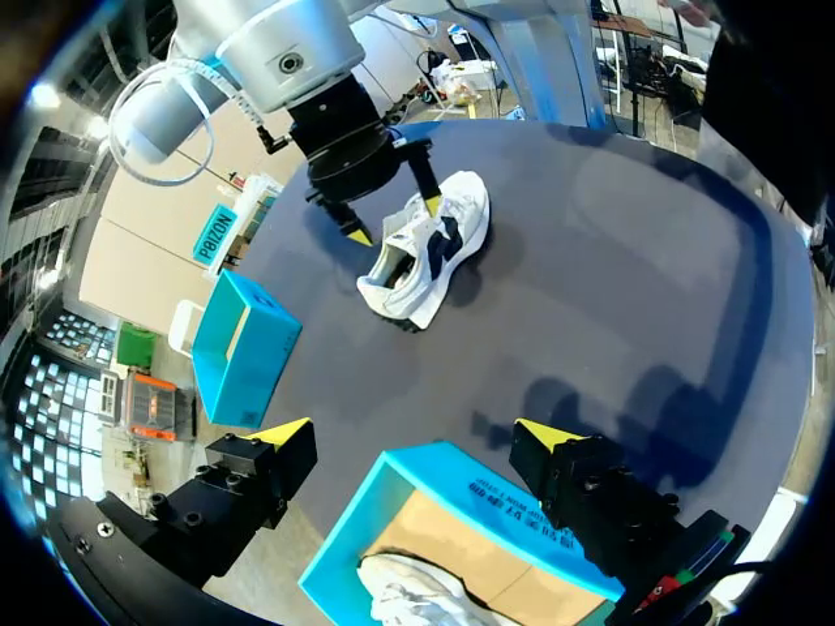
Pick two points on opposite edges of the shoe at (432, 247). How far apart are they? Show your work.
Real size ≈ 13.0 cm
Endpoints: (388, 218), (458, 265)
Apparent size = √((458 - 388)² + (265 - 218)²) = 84 px
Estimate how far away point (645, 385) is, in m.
0.246
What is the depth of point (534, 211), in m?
0.396
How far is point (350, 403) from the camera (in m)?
0.462
